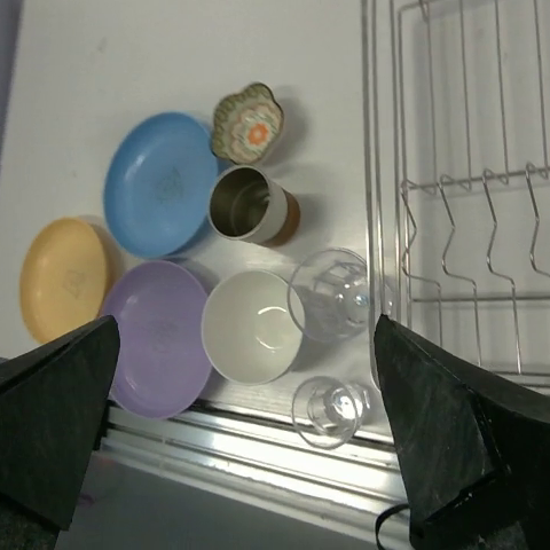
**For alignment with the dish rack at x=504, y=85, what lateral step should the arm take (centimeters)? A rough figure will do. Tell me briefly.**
It comes to 23 centimeters right.

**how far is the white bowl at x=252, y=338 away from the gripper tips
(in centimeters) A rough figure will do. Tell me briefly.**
About 38 centimeters.

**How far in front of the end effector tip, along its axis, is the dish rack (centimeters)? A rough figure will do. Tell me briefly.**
Close to 33 centimeters.

